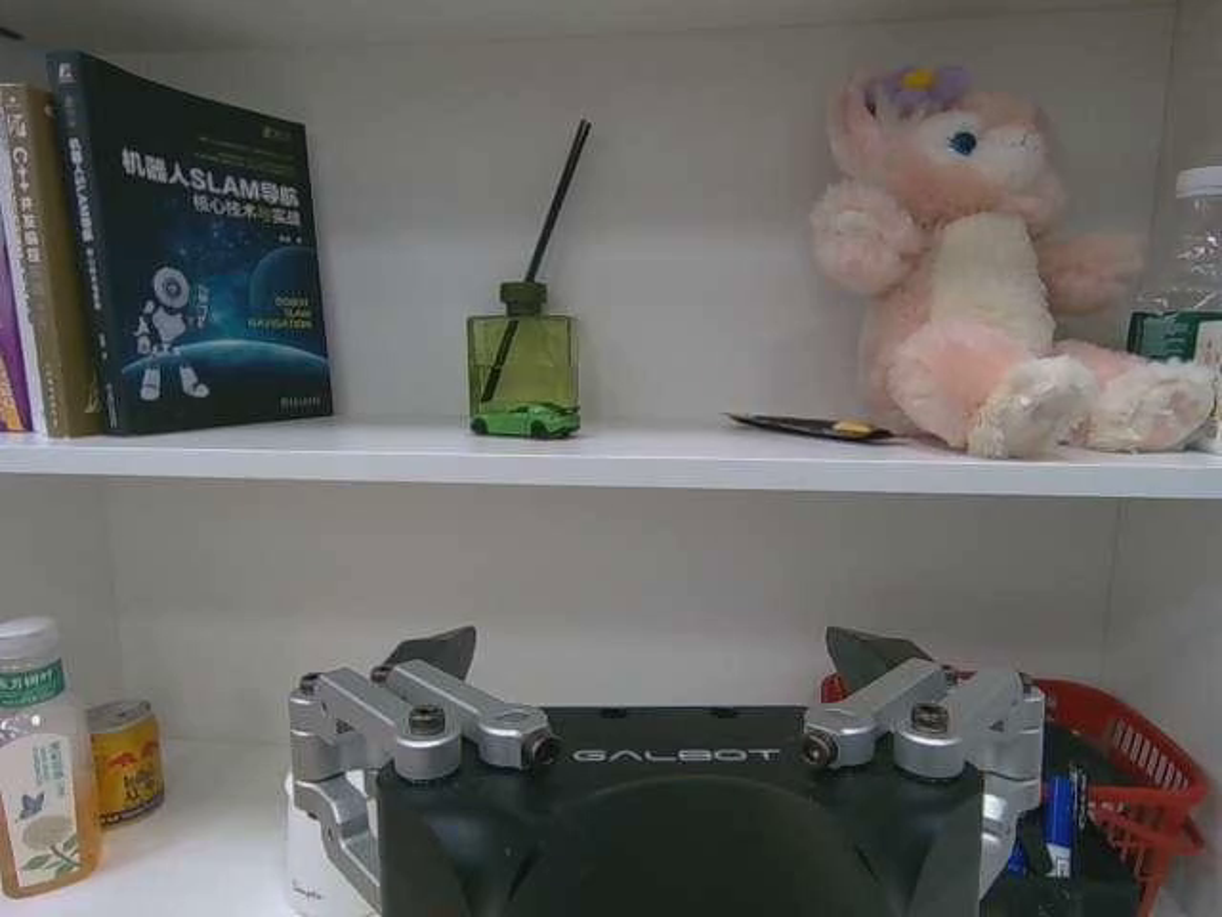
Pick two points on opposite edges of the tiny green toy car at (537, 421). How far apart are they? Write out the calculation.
Actual size ~ 7.5 cm
Opposite edges: (472, 421), (579, 421)
Apparent size = 579 - 472 = 107 px
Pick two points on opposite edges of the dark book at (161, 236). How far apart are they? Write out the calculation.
Actual size ~ 19.0 cm
Opposite edges: (79, 246), (313, 220)
Apparent size = sqrt((313 - 79)**2 + (246 - 220)**2) = 235 px
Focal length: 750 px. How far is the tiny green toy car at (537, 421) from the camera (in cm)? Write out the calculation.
Depth = focal length * actual size / apparent size = 750 * 7.5 / 107 = 52.6 cm
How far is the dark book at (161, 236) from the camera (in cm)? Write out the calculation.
Depth = focal length * actual size / apparent size = 750 * 19.0 / 235 = 60.6 cm
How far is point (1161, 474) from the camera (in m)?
0.404
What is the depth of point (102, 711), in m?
0.655
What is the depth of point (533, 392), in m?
0.636
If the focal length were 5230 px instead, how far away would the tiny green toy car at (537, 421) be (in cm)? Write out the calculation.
Depth = focal length * actual size / apparent size = 5230 * 7.5 / 107 = 366.6 cm
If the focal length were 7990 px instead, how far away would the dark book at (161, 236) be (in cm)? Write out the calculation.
Depth = focal length * actual size / apparent size = 7990 * 19.0 / 235 = 646.0 cm
